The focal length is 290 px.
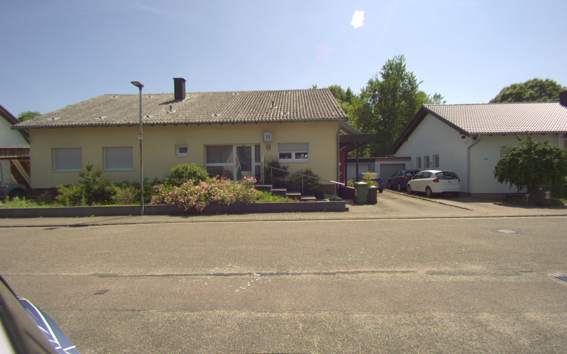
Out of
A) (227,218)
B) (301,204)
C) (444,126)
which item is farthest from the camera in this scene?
(444,126)

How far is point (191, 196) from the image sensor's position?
10604 millimetres

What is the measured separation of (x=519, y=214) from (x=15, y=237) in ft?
49.7

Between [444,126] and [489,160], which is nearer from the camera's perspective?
[489,160]

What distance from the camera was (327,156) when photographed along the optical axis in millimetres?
14853

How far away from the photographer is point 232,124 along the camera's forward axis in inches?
595

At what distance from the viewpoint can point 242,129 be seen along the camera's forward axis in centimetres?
1506

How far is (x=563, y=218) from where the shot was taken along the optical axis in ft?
30.5

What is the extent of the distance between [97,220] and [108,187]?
12.2 ft

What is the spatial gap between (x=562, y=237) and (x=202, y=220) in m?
9.38

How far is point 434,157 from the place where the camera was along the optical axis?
21689mm

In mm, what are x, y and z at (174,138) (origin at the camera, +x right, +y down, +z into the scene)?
(-5401, -1874, 15247)

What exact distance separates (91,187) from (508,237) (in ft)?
47.8

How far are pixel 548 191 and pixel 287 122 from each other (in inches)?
462

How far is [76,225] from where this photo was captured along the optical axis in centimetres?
925

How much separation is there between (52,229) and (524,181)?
61.4 feet

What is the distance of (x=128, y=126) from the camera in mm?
15349

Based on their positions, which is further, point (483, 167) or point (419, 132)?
point (419, 132)

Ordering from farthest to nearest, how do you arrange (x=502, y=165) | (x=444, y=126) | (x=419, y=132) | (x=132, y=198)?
(x=419, y=132), (x=444, y=126), (x=502, y=165), (x=132, y=198)

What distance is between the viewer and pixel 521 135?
47.0 ft

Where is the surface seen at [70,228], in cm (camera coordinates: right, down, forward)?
(-602, 147, 849)

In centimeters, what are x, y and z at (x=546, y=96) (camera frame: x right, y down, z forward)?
(4852, -1398, 5345)

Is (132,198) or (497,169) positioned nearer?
(132,198)
